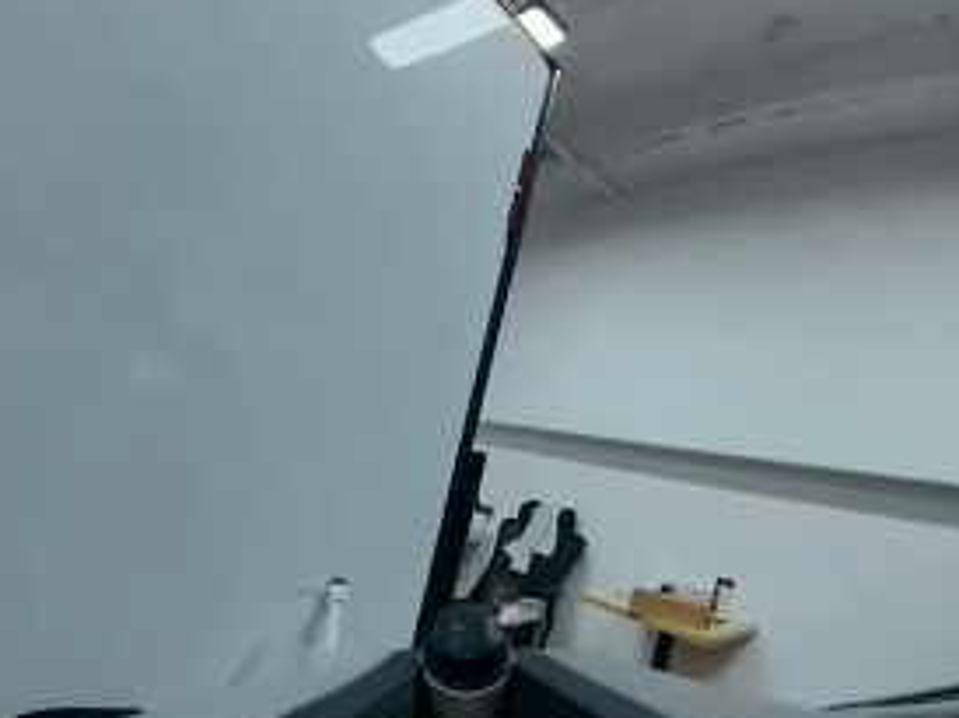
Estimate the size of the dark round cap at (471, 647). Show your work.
Physical size ≈ 1.8 cm
Endpoints: (421, 647), (509, 647)
Size in pixels = 509 - 421 = 88 px
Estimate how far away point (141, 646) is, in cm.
36.9
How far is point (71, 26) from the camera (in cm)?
28.5
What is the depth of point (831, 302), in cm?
219.4
